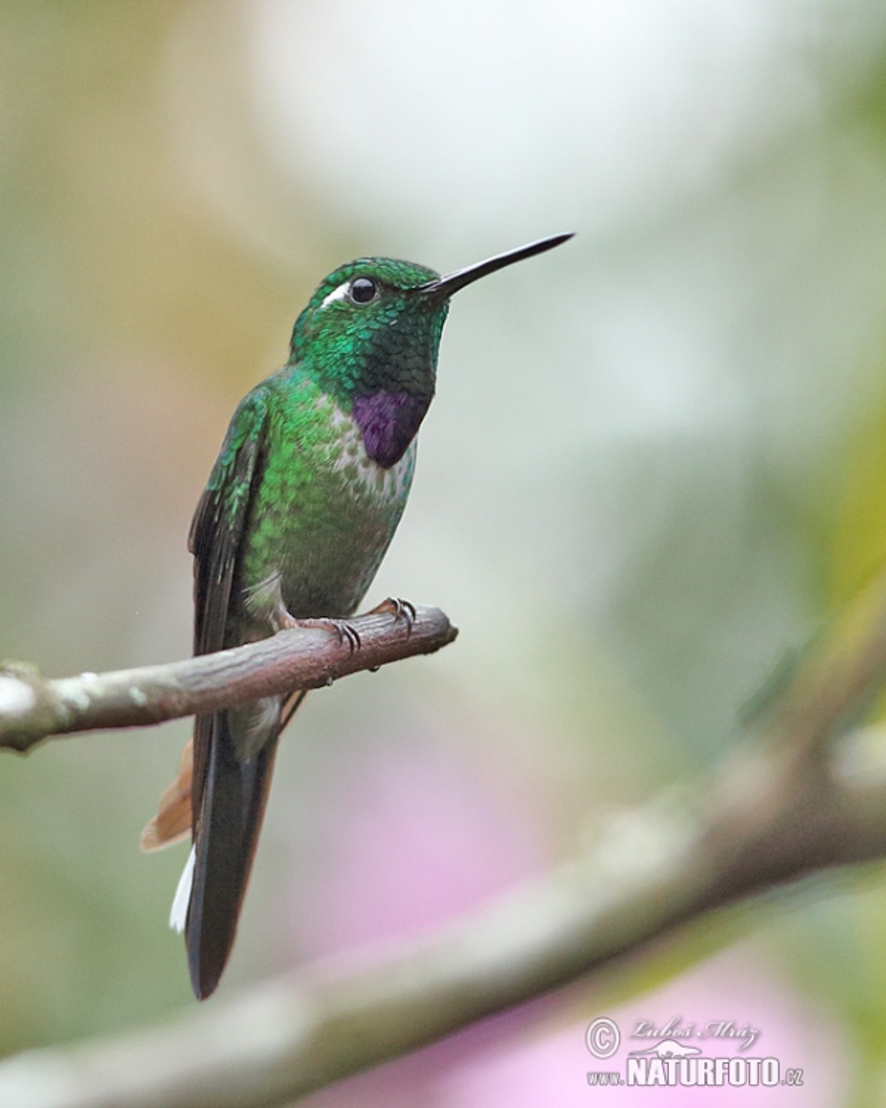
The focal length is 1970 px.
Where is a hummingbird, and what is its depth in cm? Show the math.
Position in the image: (296, 547)
Edge pixels: (195, 990), (390, 263)
Span in the image = sqrt((390 - 195)^2 + (990 - 263)^2) = 753 px
Physical span ≈ 8.4 cm
Depth = focal length * physical span / span in the image = 1970 * 8.4 / 753 = 22.0 cm
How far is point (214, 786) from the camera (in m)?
0.21
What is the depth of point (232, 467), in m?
0.23
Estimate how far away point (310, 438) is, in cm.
22.3
